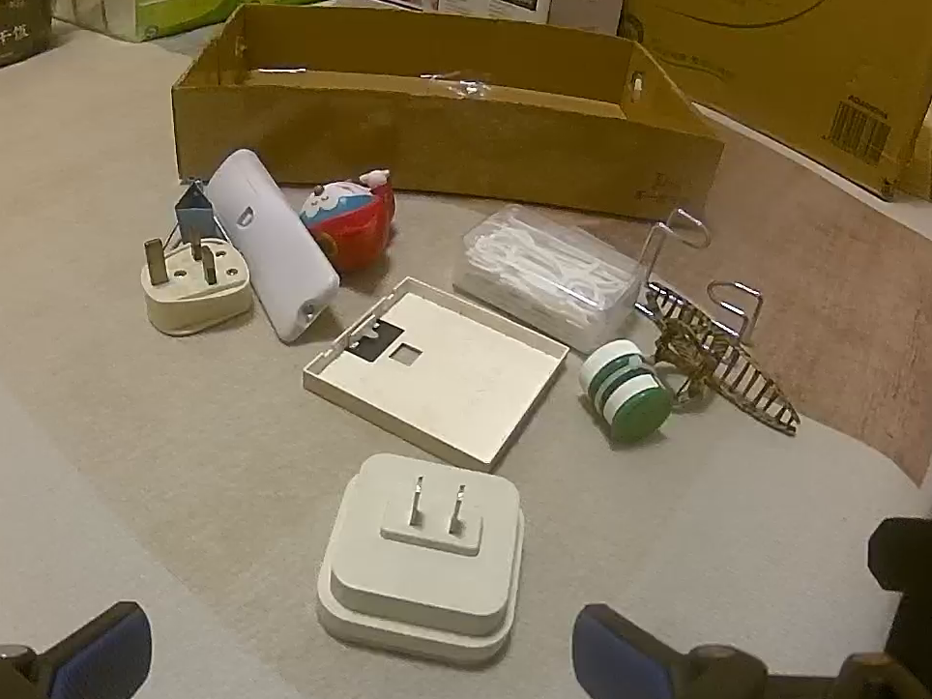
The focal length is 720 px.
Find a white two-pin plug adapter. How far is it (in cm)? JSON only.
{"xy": [422, 567], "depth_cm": 21.8}
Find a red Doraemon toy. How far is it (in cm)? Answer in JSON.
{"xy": [350, 218], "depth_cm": 33.5}
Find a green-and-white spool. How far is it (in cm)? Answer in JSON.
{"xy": [627, 391], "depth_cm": 28.1}
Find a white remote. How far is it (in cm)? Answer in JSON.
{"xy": [273, 257], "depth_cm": 33.8}
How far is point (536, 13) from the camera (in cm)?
54.9
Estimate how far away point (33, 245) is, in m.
0.376
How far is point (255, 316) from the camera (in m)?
0.338
